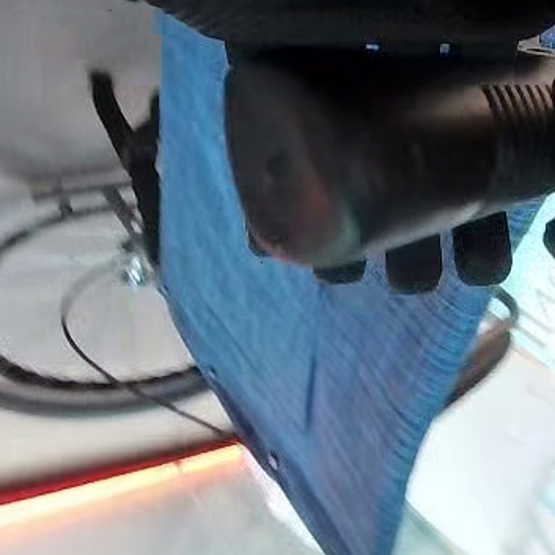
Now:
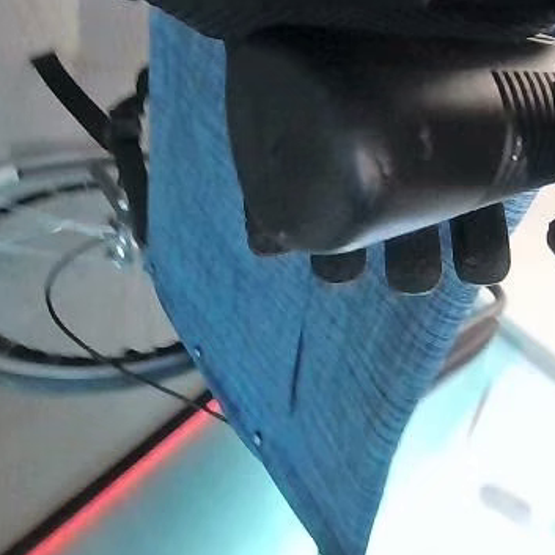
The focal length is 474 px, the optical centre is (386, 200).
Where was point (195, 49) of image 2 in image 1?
hidden
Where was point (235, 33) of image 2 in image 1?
on the gripper
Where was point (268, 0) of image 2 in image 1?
on the gripper
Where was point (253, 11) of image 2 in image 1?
on the gripper
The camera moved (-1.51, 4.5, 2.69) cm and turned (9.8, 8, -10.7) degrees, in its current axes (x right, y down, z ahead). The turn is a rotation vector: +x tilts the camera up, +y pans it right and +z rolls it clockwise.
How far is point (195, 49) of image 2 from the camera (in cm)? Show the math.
In image 1: hidden, so can't triangulate
Estimated depth ≈ 23.5 cm
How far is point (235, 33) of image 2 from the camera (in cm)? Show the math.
In image 1: it moves with the camera, so can't triangulate
Estimated depth ≈ 7.4 cm
